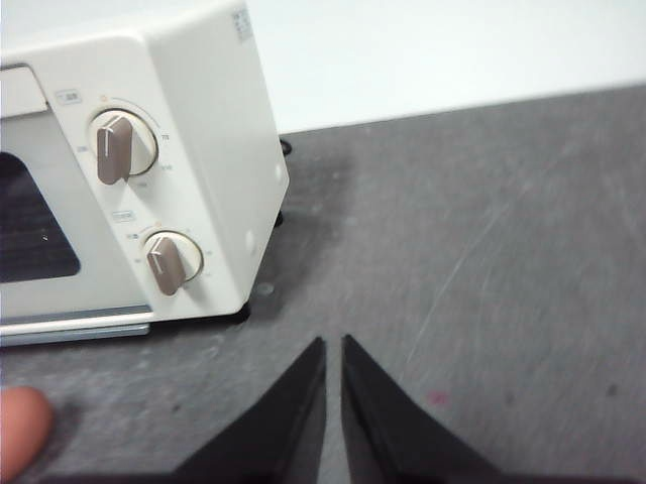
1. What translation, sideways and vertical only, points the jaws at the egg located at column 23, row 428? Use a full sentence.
In its own frame, the gripper should go toward the egg located at column 23, row 428 by 17.3 centimetres left and 11.8 centimetres down.
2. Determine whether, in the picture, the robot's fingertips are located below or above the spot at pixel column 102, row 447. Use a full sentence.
The robot's fingertips appear above the spot at pixel column 102, row 447 in the picture.
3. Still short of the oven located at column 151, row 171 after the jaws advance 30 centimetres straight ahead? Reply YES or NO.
NO.
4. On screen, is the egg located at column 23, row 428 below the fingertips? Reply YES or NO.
YES.
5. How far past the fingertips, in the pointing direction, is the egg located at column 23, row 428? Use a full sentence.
Along the gripper's pointing direction, the egg located at column 23, row 428 lies ahead of the fingertips by 9.5 centimetres.
